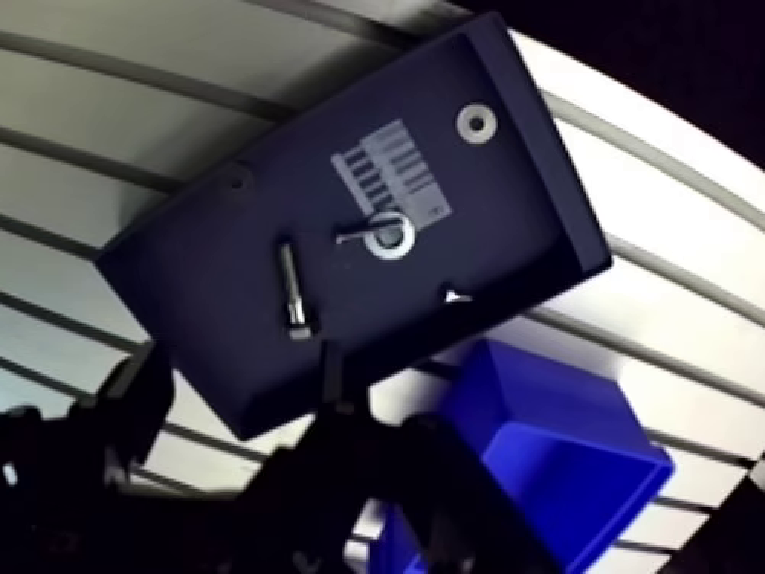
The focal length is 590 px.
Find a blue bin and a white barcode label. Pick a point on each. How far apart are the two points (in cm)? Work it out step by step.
Blue bin: at (541, 415), depth ~ 24.9 cm
White barcode label: at (384, 171), depth ~ 25.8 cm
Difference across the image ~ 13.0 cm
Depth difference = 25.8 - 24.9 = 0.9 cm
Distance = sqrt(difference across the image**2 + depth difference**2) = sqrt(13.0**2 + 0.9**2) = 13.0 cm
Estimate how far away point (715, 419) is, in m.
0.323
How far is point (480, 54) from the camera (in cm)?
21.1
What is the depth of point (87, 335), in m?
0.317
